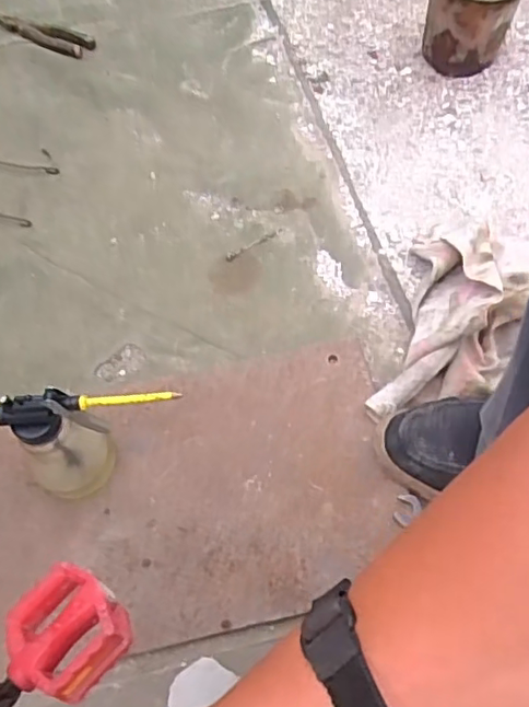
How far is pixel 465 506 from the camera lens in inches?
9.50

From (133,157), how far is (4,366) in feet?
1.090

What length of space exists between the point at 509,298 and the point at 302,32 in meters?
0.551

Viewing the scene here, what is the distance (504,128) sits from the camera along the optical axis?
86.9 cm

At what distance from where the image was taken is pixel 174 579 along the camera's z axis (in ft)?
1.957

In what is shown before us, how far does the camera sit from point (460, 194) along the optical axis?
0.827 m

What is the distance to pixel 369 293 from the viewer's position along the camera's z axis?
74.9 cm

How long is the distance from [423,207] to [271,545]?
46.5cm

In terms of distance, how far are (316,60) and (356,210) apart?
29.3 cm

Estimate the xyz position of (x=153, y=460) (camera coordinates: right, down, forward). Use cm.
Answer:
(-11.2, 10.7, 65.3)

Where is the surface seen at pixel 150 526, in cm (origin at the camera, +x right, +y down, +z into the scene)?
(-10.9, 16.6, 62.0)

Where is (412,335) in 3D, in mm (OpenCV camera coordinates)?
(163, -20, 719)

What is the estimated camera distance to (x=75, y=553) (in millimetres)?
611

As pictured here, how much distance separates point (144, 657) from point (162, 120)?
0.670 m

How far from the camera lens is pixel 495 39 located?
86.7 centimetres

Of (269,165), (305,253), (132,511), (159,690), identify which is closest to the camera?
(159,690)

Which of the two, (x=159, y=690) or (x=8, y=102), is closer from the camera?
(x=159, y=690)

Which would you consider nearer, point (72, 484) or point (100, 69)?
point (72, 484)

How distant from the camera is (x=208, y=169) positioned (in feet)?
2.778

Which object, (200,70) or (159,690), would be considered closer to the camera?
(159,690)

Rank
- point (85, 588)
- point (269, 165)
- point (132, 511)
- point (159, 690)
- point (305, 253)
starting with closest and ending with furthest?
point (85, 588) → point (159, 690) → point (132, 511) → point (305, 253) → point (269, 165)

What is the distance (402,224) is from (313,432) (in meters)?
0.311

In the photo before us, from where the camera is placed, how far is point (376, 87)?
0.942 meters
